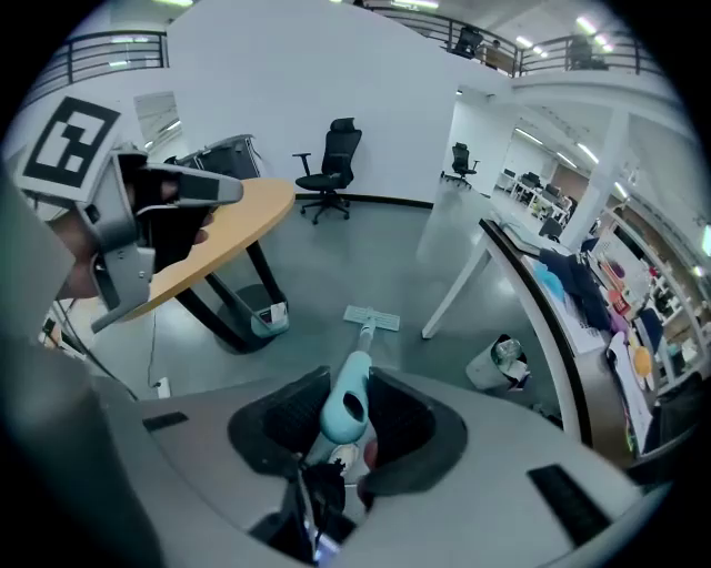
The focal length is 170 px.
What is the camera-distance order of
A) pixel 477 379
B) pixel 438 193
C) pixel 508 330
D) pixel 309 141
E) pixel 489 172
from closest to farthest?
1. pixel 477 379
2. pixel 508 330
3. pixel 309 141
4. pixel 438 193
5. pixel 489 172

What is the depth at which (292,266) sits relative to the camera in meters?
1.365

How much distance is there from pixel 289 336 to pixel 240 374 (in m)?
0.363

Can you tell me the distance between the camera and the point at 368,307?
1.119 meters

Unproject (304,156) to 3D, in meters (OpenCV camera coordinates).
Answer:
(-0.570, -1.429, 1.584)

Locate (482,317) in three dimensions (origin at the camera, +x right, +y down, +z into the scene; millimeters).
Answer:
(957, 259, 1075)

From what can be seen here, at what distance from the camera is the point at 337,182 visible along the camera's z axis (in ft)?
5.416

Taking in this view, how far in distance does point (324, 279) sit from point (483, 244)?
105.2 cm

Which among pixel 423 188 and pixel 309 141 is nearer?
pixel 309 141

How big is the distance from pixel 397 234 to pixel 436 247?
1.430 ft

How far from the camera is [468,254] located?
1.604m

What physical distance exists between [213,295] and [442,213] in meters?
2.966

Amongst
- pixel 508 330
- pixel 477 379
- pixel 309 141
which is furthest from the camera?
pixel 309 141

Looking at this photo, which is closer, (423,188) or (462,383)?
(462,383)

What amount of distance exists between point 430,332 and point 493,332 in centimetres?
58.8

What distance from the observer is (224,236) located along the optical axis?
0.369 m

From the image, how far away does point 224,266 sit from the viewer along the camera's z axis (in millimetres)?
1355

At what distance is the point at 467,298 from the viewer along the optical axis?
1.192 meters

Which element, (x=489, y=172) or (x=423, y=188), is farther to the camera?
(x=489, y=172)

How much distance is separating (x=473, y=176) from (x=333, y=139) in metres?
4.700

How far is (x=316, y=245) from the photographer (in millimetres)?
1563

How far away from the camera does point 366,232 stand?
1.744 m

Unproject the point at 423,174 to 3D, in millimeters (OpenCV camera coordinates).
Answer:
(931, -1490, 1964)
